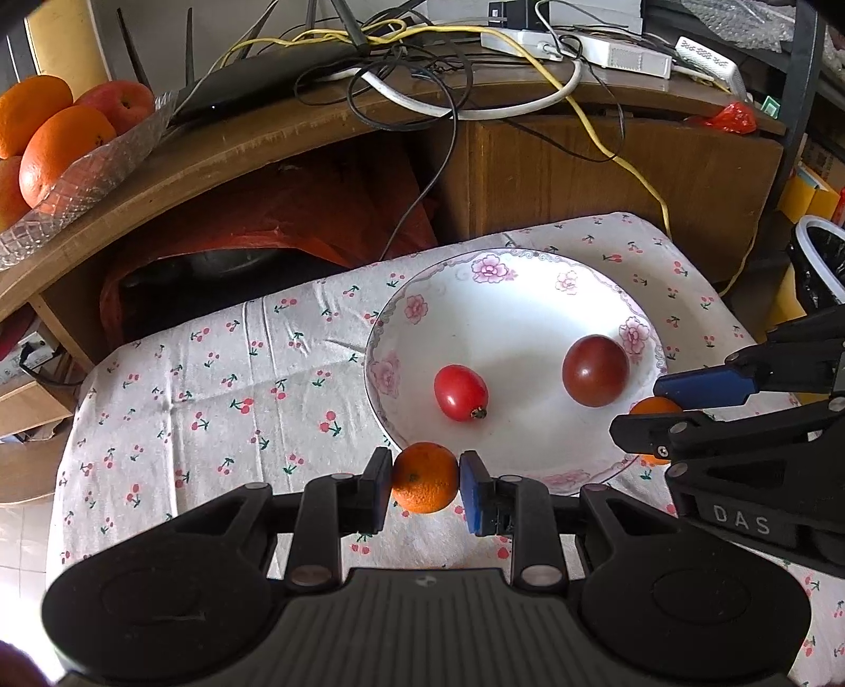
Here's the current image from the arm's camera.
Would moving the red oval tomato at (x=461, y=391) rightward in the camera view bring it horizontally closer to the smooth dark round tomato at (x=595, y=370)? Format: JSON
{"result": "yes"}
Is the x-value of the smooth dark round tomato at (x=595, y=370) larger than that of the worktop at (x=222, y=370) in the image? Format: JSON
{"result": "yes"}
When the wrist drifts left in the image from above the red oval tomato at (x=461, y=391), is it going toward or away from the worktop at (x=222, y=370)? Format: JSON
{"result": "toward"}
